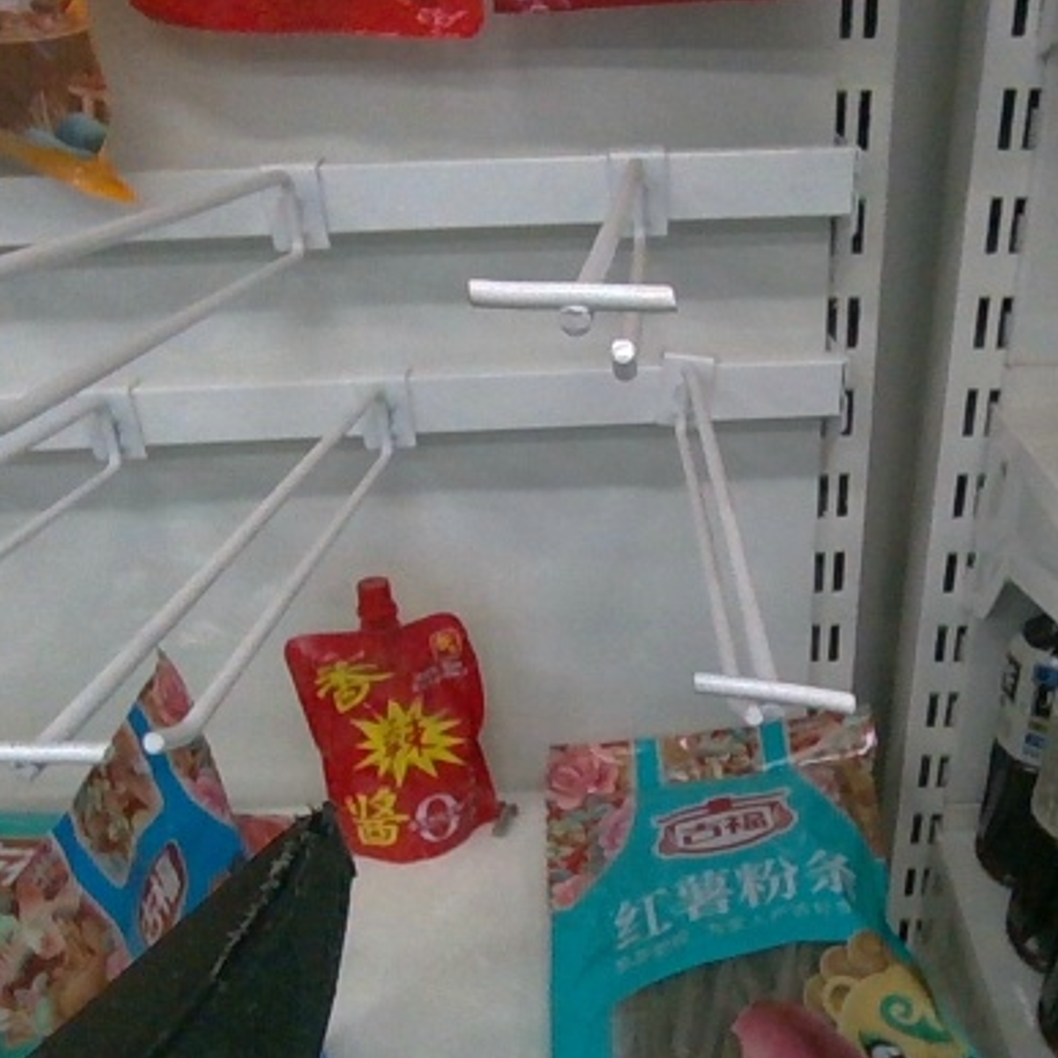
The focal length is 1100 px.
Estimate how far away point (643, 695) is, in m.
0.669
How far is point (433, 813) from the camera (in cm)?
63.0
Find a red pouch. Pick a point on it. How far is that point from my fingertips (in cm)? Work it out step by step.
Where the fingertips would meet: pixel (787, 861), depth ≈ 10.0 cm
Red pouch: pixel (392, 701), depth ≈ 59.7 cm
Forward = object depth − fingertip depth = 59.7 − 10.0 = 49.7 cm
Right of the fingertips ≈ -17.2 cm
Down from the fingertips ≈ 2.5 cm
Distance = √(forward² + right² + down²) = √(49.7² + (-17.2)² + 2.5²) = 52.7 cm
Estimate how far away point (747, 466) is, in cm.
60.2
